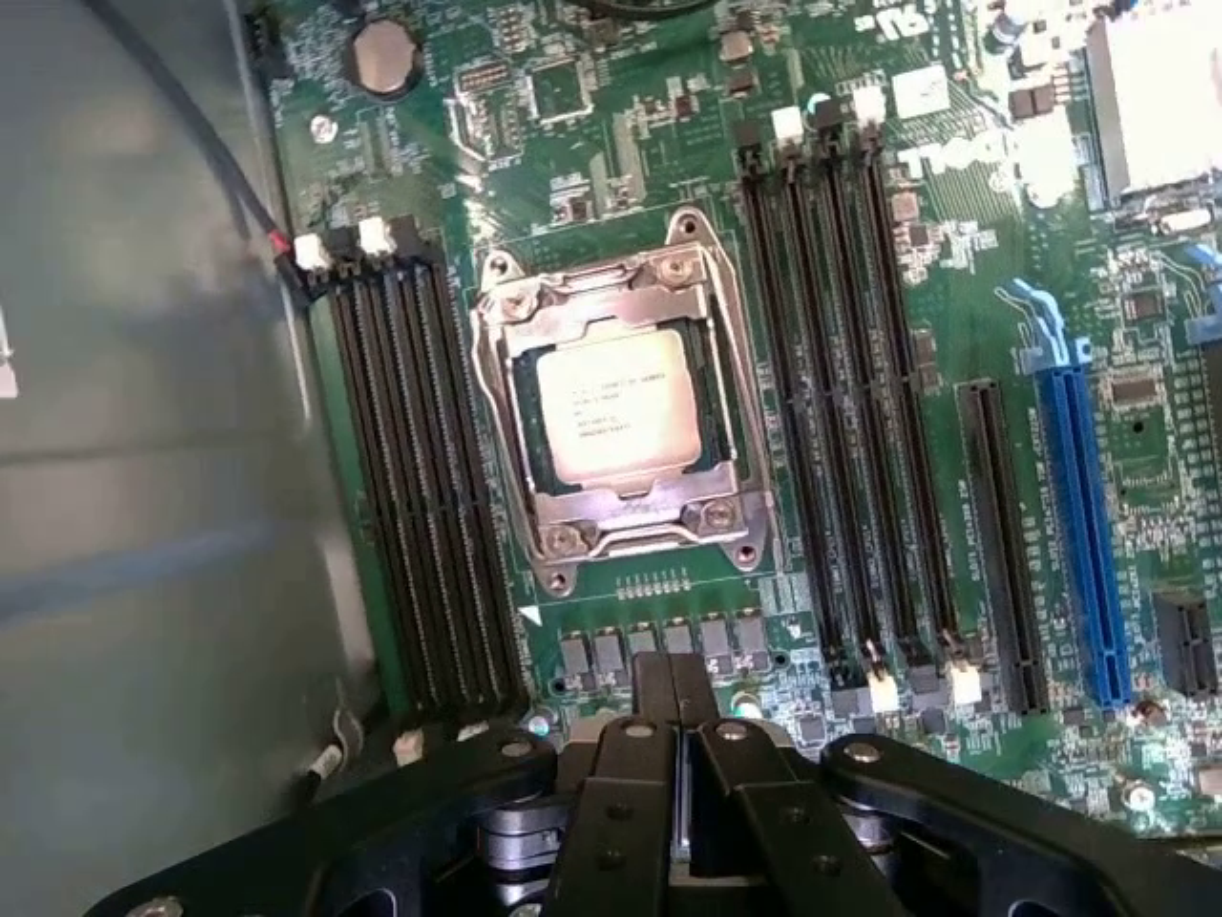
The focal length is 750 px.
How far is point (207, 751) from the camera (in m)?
0.170
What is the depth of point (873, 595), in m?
0.207
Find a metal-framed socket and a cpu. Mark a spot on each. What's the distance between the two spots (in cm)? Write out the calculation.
Metal-framed socket: pixel (615, 547), depth: about 21.6 cm
Cpu: pixel (611, 405), depth: about 21.1 cm
Offset in the image plane: about 4.0 cm
Depth offset = 21.6 - 21.1 = 0.5 cm
Total distance = sqrt(offset in the image plane^2 + depth offset^2) = sqrt(4.0^2 + 0.5^2) = 4.0 cm
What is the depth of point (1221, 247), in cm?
18.9
